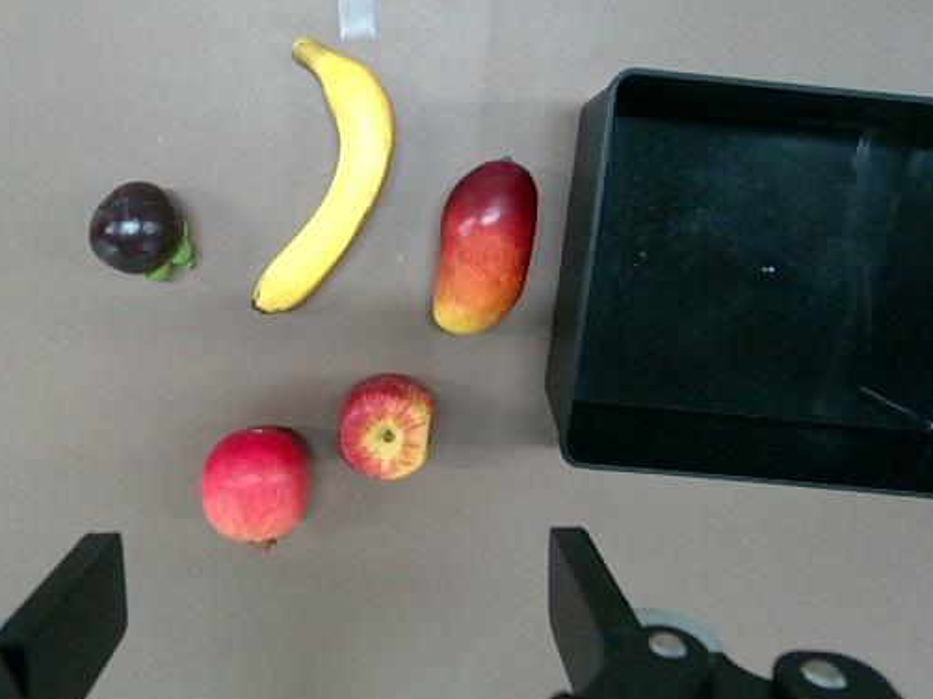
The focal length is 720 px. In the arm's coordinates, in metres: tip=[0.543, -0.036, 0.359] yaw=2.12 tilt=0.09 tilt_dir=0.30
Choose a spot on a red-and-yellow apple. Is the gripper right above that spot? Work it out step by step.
Red-and-yellow apple: pixel (385, 426)
Where the gripper would land: (384, 271)
Offset right in the picture: about 0.001 m
Offset up in the picture: about -0.096 m
Picture right, in the arm's axes = (cos(yaw), sin(yaw)) = (cos(2.12), sin(2.12)) = (-0.522, 0.853)
Picture up, in the arm's axes = (-sin(yaw), cos(yaw)) = (-0.853, -0.522)
Move = offset right * picture right + offset up * picture up = 0.001 * (-0.522, 0.853) + (-0.096) * (-0.853, -0.522) = (0.081, 0.051) m
New position = tip + move = (0.543, -0.036) + (0.081, 0.051) = (0.624, 0.015) m
Distance to move = sqrt(0.081^2 + 0.051^2) = 0.096 m
Lined up (within 0.02 m)? 0.096 >= 0.02, so no
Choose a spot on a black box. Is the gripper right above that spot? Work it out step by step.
Black box: pixel (573, 285)
Where the gripper would land: (384, 271)
Offset right in the picture: about 0.122 m
Offset up in the picture: about 0.000 m
Picture right, in the arm's axes = (cos(yaw), sin(yaw)) = (cos(2.12), sin(2.12)) = (-0.522, 0.853)
Picture up, in the arm's axes = (-sin(yaw), cos(yaw)) = (-0.853, -0.522)
Move = offset right * picture right + offset up * picture up = 0.122 * (-0.522, 0.853) + 0.000 * (-0.853, -0.522) = (-0.064, 0.104) m
New position = tip + move = (0.543, -0.036) + (-0.064, 0.104) = (0.479, 0.068) m
Distance to move = sqrt((-0.064)^2 + 0.104^2) = 0.122 m
Lined up (within 0.02 m)? 0.122 >= 0.02, so no
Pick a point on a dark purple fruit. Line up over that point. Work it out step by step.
Dark purple fruit: pixel (138, 227)
Where the gripper would land: (384, 271)
Offset right in the picture: about -0.157 m
Offset up in the picture: about 0.040 m
Picture right, in the arm's axes = (cos(yaw), sin(yaw)) = (cos(2.12), sin(2.12)) = (-0.522, 0.853)
Picture up, in the arm's axes = (-sin(yaw), cos(yaw)) = (-0.853, -0.522)
Move = offset right * picture right + offset up * picture up = -0.157 * (-0.522, 0.853) + 0.040 * (-0.853, -0.522) = (0.048, -0.155) m
New position = tip + move = (0.543, -0.036) + (0.048, -0.155) = (0.591, -0.191) m
Distance to move = sqrt(0.048^2 + (-0.155)^2) = 0.162 m
Lined up before moving (within 0.02 m)? 0.162 >= 0.02, so no
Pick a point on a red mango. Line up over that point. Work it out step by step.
Red mango: pixel (486, 246)
Where the gripper would land: (384, 271)
Offset right in the picture: about 0.068 m
Offset up in the picture: about 0.024 m
Picture right, in the arm's axes = (cos(yaw), sin(yaw)) = (cos(2.12), sin(2.12)) = (-0.522, 0.853)
Picture up, in the arm's axes = (-sin(yaw), cos(yaw)) = (-0.853, -0.522)
Move = offset right * picture right + offset up * picture up = 0.068 * (-0.522, 0.853) + 0.024 * (-0.853, -0.522) = (-0.056, 0.045) m
New position = tip + move = (0.543, -0.036) + (-0.056, 0.045) = (0.487, 0.009) m
Distance to move = sqrt((-0.056)^2 + 0.045^2) = 0.072 m
Lined up before moving (within 0.02 m)? 0.072 >= 0.02, so no
